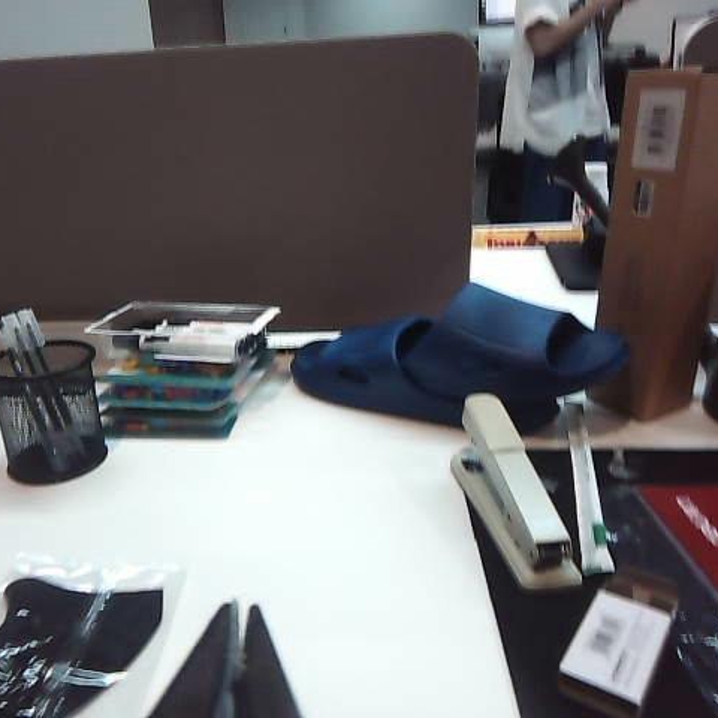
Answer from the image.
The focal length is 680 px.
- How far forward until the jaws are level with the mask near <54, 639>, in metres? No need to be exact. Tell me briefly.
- The mask near <54, 639> is 0.19 m ahead.
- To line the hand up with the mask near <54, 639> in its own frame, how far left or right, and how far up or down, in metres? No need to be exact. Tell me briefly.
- Move the gripper 0.14 m left and 0.27 m down.
